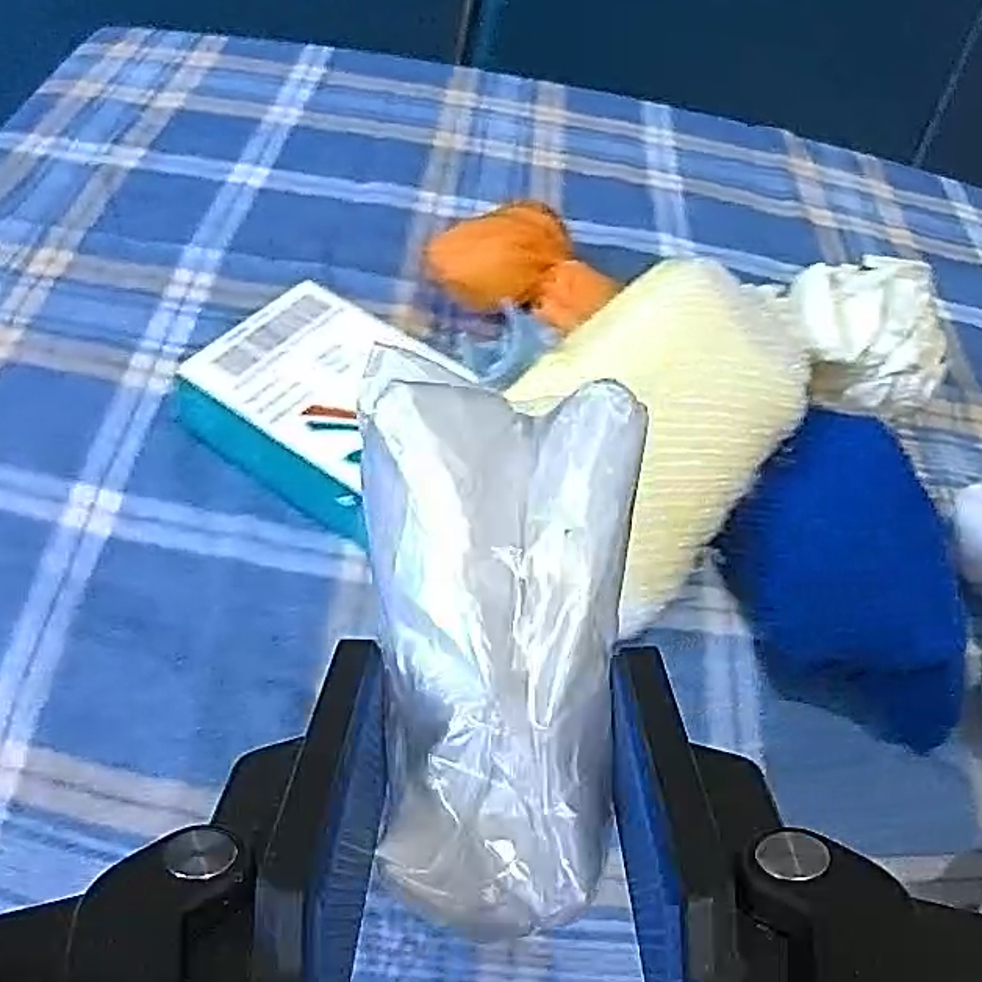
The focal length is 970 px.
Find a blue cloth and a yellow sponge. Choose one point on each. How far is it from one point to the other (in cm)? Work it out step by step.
Blue cloth: at (837, 554), depth ~ 21.1 cm
Yellow sponge: at (706, 357), depth ~ 21.6 cm
Offset in the image plane ~ 5.4 cm
Depth offset = 21.6 - 21.1 = 0.5 cm
Straight-line distance = sqrt(offset in the image plane**2 + depth offset**2) = sqrt(5.4**2 + 0.5**2) = 5.4 cm
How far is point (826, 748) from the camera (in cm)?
20.1
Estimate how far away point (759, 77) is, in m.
0.690
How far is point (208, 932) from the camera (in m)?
0.071
